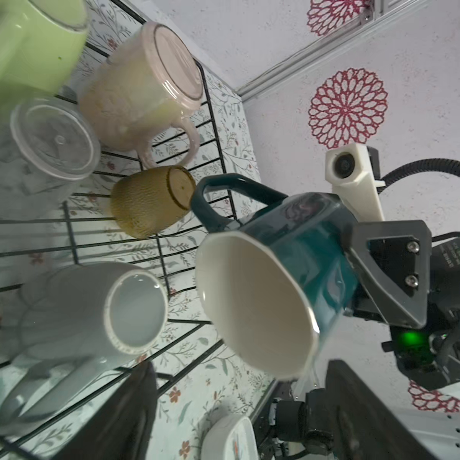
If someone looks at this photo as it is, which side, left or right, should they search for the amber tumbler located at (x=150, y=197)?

Left

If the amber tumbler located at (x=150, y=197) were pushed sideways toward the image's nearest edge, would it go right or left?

Left

